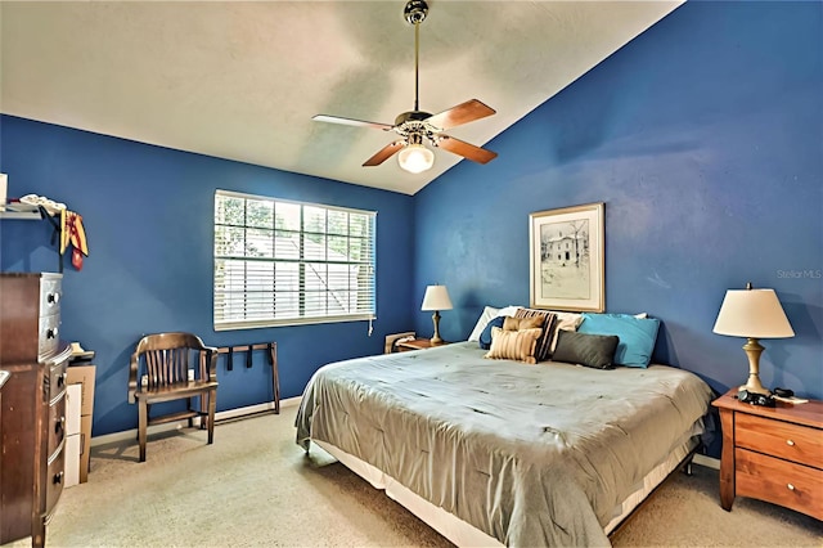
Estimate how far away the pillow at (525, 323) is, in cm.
341.0
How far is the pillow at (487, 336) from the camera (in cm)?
370.1
